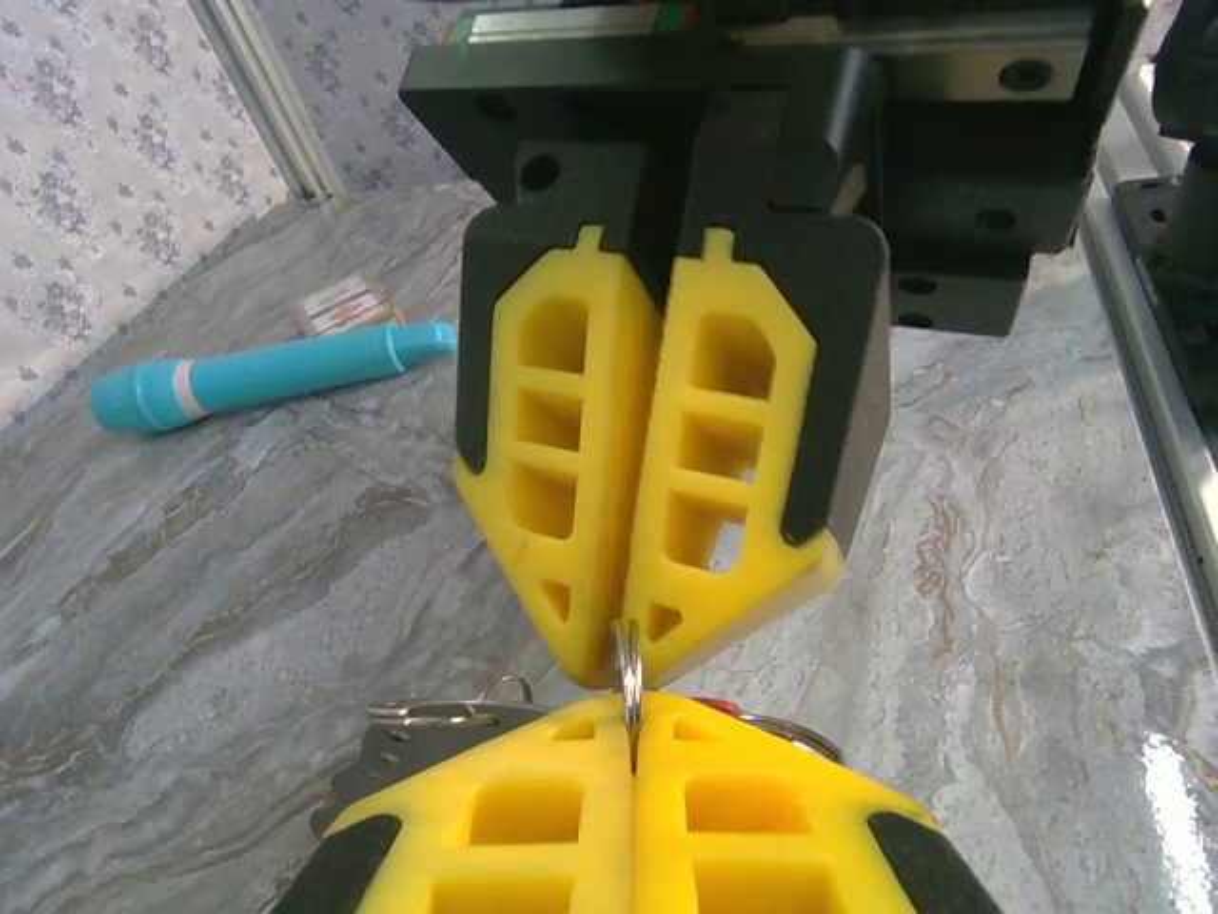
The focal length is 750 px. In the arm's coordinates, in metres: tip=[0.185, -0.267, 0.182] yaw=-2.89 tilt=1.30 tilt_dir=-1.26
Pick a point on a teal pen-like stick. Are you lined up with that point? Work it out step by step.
Teal pen-like stick: at (265, 374)
Going straight down, the gripper lands: below the picture
Offset right in the picture ≈ -0.260 m
Offset up in the picture ≈ 0.336 m
Picture right, in the arm's axes = (cos(yaw), sin(yaw)) = (cos(-2.89), sin(-2.89)) = (-0.969, -0.249)
Picture up, in the arm's axes = (-sin(yaw), cos(yaw)) = (0.249, -0.969)
Move = offset right * picture right + offset up * picture up = -0.260 * (-0.969, -0.249) + 0.336 * (0.249, -0.969) = (0.336, -0.261) m
Target = tip + move = (0.185, -0.267) + (0.336, -0.261) = (0.521, -0.528) m
Distance to move = sqrt(0.336^2 + (-0.261)^2) = 0.425 m
Lined up (within 0.02 m)? 0.425 >= 0.02, so no
